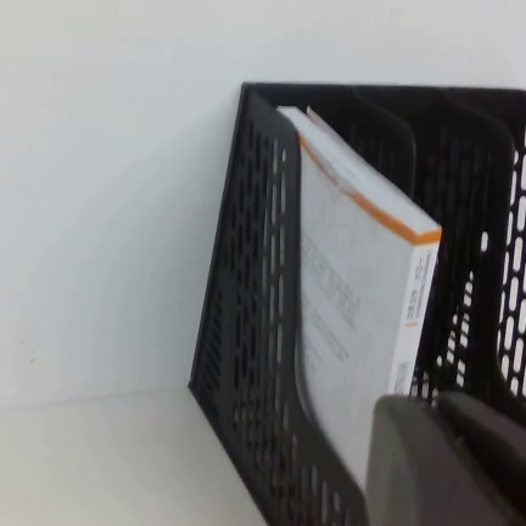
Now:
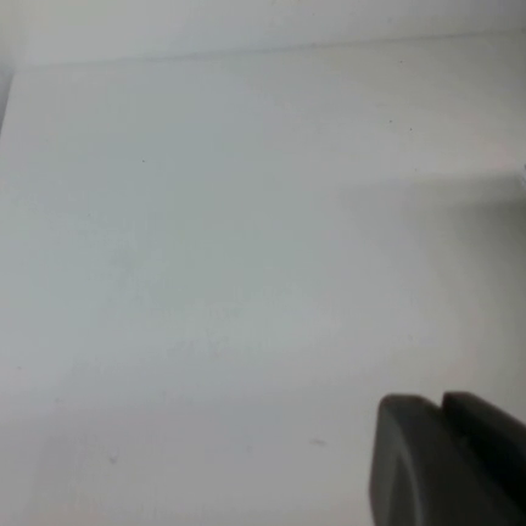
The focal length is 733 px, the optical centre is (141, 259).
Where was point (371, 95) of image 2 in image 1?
[34, 491]
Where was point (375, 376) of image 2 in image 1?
out of view
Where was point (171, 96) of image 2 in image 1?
out of view
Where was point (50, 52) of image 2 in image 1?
out of view
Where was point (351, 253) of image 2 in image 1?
out of view
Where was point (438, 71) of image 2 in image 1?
[97, 451]
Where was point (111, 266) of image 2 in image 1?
out of view
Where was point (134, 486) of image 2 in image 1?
out of view
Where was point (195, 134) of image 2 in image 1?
out of view
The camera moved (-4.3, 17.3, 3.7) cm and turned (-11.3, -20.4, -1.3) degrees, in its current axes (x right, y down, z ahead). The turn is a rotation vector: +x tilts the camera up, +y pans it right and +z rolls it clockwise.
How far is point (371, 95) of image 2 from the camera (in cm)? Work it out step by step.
Same point in image 1: (34, 491)
Lens distortion: small
With the camera's turn undone = (34, 491) rotated by (11.3, 20.4, 1.3) degrees = (294, 340)
Shift in y = 340 − 95 = 245 px
Pixels from centre = 340 − 259 = 81 px
Depth = (focal length × move down − pixels from centre × move ahead) / shift = (733 × 17.3 − 81 × 3.7) / 245 = (12680.9 − 299.7) / 245 = 12381.2 / 245 = 50.5 cm
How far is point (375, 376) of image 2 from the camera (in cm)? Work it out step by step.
Same point in image 1: out of view, so can't triangulate
Estimated depth ≈ 32.0 cm
